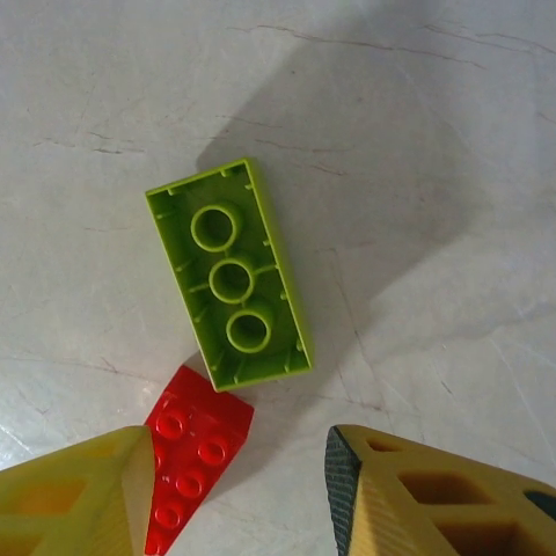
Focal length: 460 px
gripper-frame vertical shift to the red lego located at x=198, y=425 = Down 3.4 cm.
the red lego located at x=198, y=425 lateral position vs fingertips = Left 1.3 cm.
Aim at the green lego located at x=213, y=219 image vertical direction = Up.
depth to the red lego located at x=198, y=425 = 14.6 cm.
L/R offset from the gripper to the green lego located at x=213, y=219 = Left 0.7 cm.
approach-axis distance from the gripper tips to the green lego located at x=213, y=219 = 5.9 cm.
